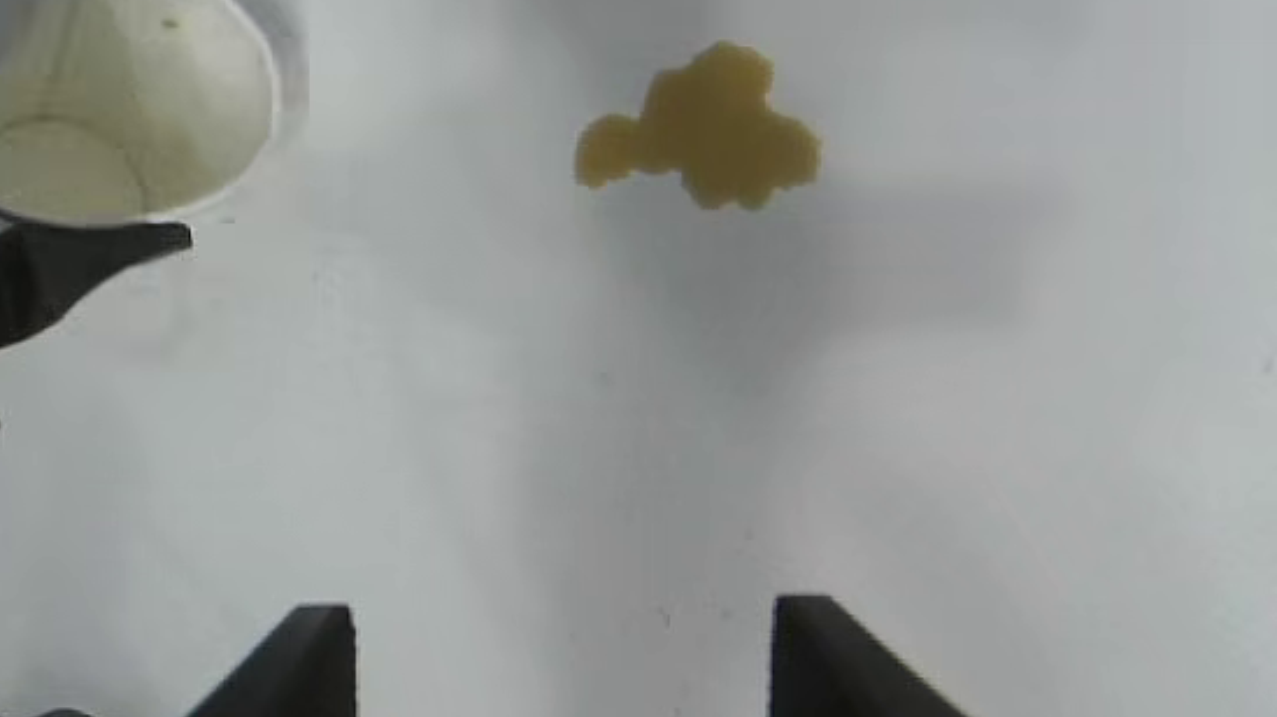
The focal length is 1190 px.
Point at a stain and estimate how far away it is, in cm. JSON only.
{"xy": [710, 129], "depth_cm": 29.9}
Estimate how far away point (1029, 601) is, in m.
0.274
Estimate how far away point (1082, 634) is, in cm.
26.9
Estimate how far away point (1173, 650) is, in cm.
26.0
